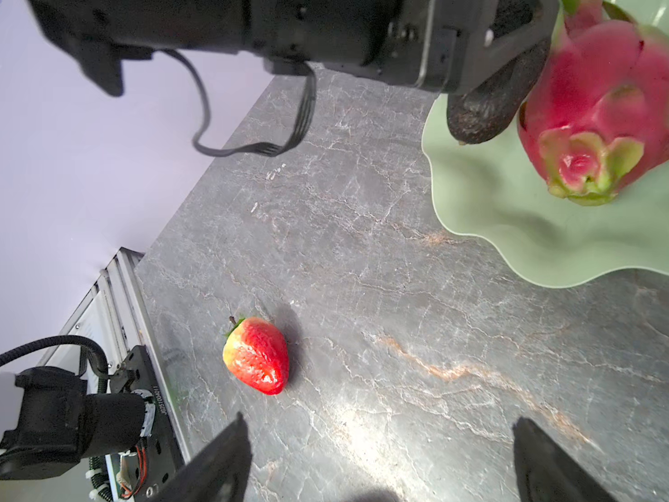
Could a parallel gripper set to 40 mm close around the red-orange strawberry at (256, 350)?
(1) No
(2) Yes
(1) No
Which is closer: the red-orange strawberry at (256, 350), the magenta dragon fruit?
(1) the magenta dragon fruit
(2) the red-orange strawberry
(1) the magenta dragon fruit
